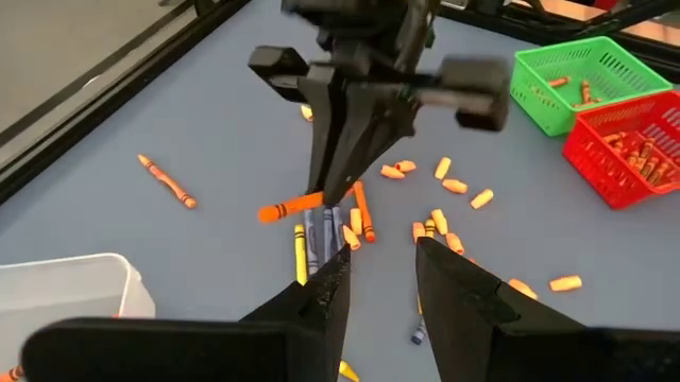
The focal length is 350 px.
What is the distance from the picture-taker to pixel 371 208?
353 millimetres

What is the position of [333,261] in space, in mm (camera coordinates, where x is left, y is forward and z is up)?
(3, 87, -17)

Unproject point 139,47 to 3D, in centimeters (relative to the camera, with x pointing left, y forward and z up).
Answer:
(108.5, 181.8, 78.7)

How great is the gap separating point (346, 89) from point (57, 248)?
0.29m

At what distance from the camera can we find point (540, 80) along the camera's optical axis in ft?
1.32

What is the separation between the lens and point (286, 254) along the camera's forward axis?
1.046 feet

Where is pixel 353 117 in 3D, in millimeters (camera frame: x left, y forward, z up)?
(-6, 217, 49)

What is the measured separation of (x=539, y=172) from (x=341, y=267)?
0.39 metres

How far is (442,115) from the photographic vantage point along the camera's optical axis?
0.44 m

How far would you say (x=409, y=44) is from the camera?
21.9cm

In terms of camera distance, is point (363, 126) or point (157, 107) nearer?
point (363, 126)

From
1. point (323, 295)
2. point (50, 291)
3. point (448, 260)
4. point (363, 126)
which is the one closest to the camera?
point (323, 295)

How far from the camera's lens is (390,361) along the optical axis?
274 millimetres

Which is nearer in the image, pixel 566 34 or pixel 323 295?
pixel 323 295

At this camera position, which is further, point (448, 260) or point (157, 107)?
point (157, 107)

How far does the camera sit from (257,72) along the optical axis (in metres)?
0.26

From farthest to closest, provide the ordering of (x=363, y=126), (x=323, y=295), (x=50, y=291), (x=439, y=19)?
(x=439, y=19) > (x=50, y=291) > (x=363, y=126) > (x=323, y=295)

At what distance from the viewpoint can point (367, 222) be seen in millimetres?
335

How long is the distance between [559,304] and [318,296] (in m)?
0.33

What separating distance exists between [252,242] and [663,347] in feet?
1.03

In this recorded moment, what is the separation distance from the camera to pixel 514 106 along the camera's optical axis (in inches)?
17.93

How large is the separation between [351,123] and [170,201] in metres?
0.22

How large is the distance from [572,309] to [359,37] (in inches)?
11.65
